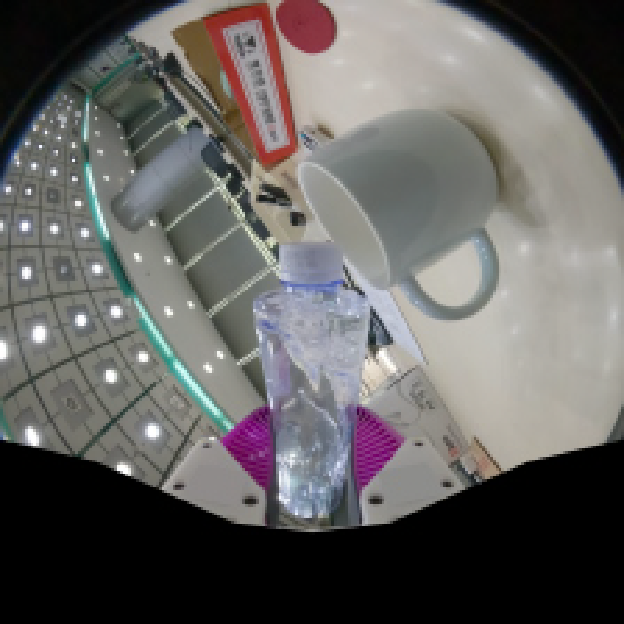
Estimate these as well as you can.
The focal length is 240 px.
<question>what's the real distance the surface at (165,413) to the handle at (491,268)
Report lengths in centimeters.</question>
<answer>About 315.9 cm</answer>
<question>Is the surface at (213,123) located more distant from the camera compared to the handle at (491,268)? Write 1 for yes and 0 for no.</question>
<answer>1</answer>
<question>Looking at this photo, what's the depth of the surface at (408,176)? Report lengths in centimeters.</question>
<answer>About 8.3 cm</answer>
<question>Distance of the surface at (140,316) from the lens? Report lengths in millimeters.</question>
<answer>About 2991 mm</answer>
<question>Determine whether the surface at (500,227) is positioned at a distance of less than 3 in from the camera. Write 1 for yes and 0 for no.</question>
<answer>0</answer>
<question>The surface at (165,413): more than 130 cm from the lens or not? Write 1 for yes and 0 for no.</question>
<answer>1</answer>
